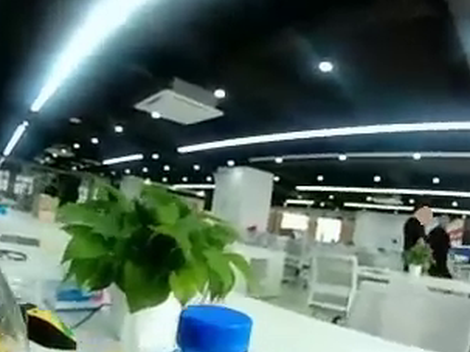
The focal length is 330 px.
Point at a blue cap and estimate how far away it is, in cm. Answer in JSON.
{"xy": [211, 331], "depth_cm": 15.7}
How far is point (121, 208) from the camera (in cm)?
58.3
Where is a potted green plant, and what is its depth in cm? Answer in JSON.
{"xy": [160, 253], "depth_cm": 54.2}
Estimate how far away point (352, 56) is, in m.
2.67
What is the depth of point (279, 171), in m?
5.57
